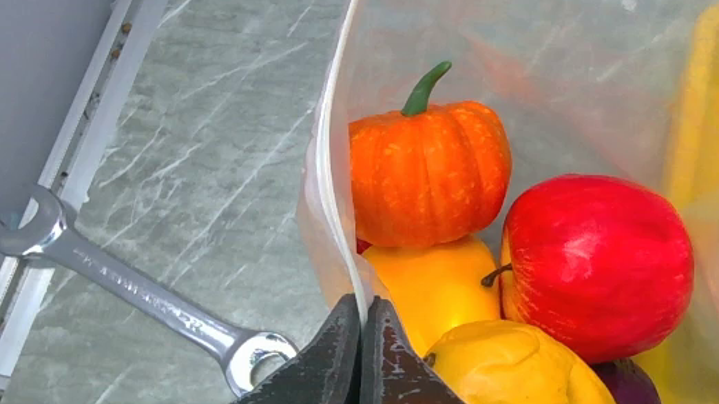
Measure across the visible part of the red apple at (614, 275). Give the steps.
Physical size ~ 7.4 cm
Edge pixels: (504, 226), (686, 307)
Apparent size = sqrt((686 - 504)**2 + (307 - 226)**2) = 199 px
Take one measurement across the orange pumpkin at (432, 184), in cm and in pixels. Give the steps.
Physical size ~ 6.7 cm
Edge pixels: (421, 80), (439, 244)
Apparent size = sqrt((439 - 421)**2 + (244 - 80)**2) = 165 px
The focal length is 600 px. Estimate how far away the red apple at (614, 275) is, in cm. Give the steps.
Distance = focal length * physical size / apparent size = 600 * 7.4 / 199 = 22.3 cm
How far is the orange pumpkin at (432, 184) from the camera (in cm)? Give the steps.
Distance = focal length * physical size / apparent size = 600 * 6.7 / 165 = 24.4 cm
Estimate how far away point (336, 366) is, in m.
0.097
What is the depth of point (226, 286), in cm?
36.4
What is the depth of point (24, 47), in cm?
38.1
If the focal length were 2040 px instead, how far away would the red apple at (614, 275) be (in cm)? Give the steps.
Distance = focal length * physical size / apparent size = 2040 * 7.4 / 199 = 75.9 cm
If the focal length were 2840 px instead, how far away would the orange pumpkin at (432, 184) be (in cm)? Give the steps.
Distance = focal length * physical size / apparent size = 2840 * 6.7 / 165 = 115.3 cm
